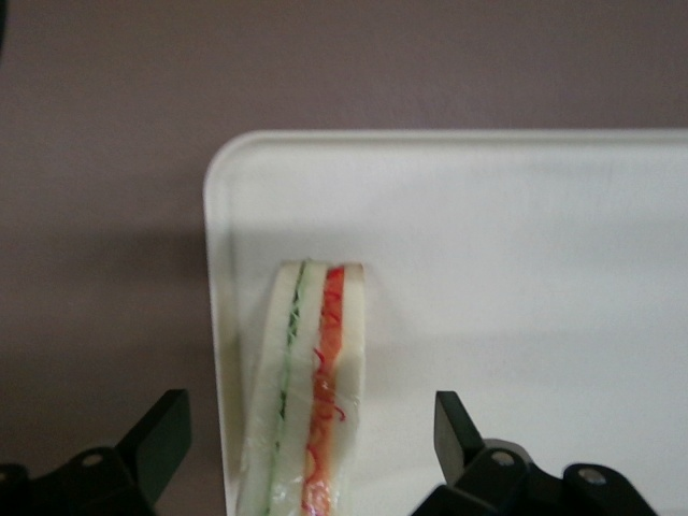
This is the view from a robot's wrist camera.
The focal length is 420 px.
In the wrist camera view, aligning the jaws with the cream tray at 516,270 takes a move of 4.5 inches to the right and 1.3 inches up.
Along the tool axis, the cream tray at 516,270 sits beyond the tool tip by 3.7 inches.
In the pointing direction, the distance still to close between the jaws and the sandwich at 306,388 is 1.0 inches.
